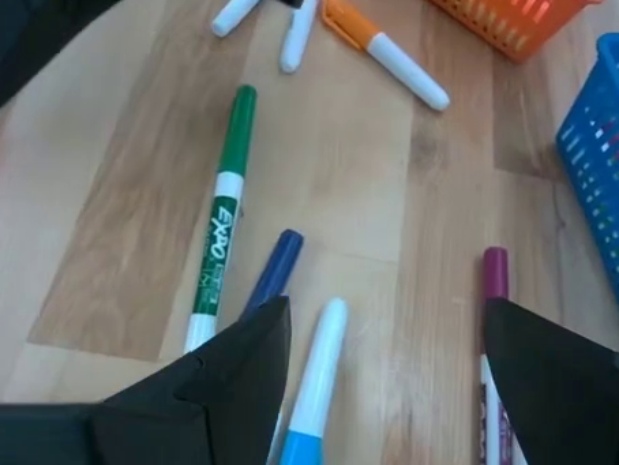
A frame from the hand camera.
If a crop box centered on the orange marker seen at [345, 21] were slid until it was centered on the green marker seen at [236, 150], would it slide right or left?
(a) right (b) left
b
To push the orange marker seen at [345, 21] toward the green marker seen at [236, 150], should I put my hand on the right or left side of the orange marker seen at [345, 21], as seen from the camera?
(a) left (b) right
b
